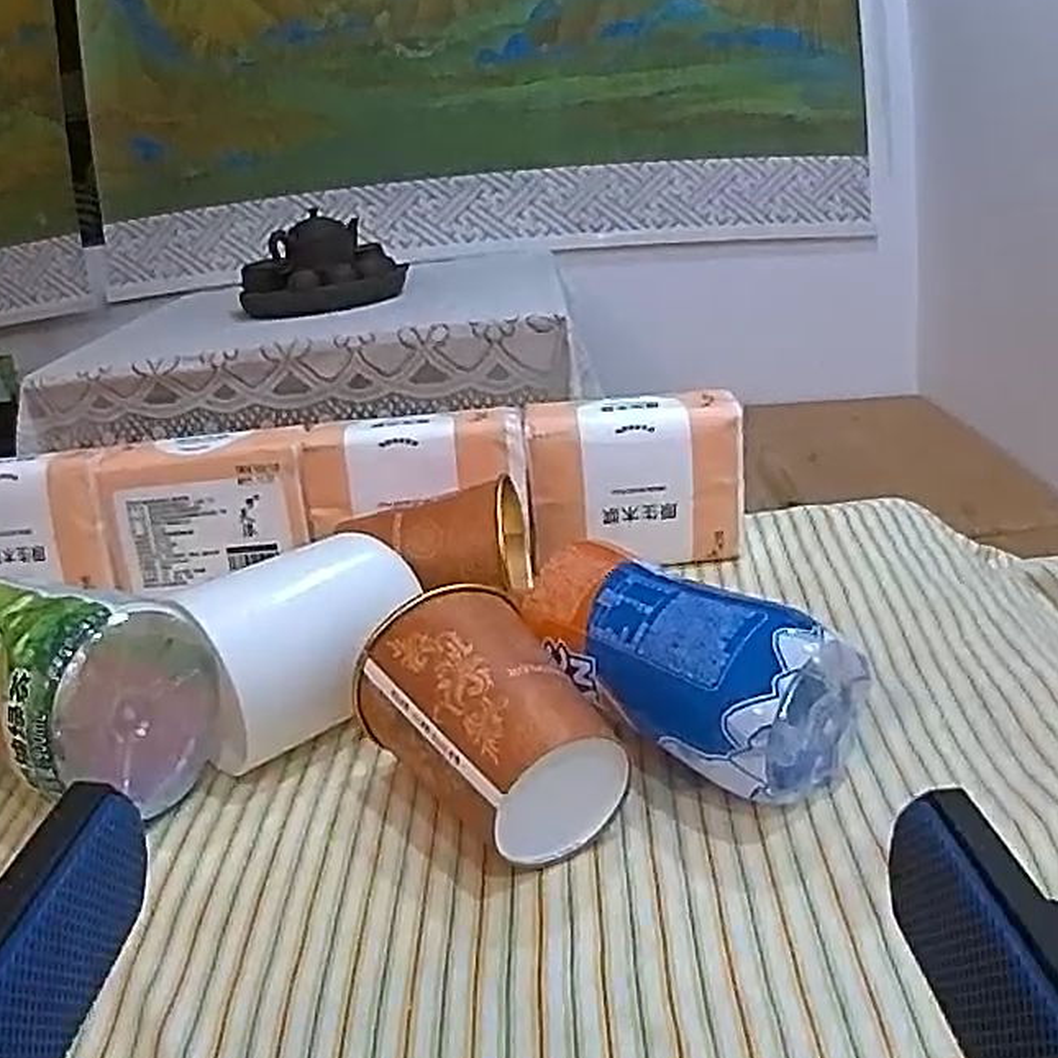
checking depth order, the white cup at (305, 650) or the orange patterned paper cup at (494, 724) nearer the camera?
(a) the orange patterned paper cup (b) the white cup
(a)
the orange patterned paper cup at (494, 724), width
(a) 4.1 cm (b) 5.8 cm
(b)
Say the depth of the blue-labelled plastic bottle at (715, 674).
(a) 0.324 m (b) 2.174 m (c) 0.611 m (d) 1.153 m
(a)
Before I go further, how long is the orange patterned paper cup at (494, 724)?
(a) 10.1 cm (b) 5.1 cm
(a)
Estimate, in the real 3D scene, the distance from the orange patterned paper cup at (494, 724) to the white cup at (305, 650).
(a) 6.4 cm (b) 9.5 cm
(b)
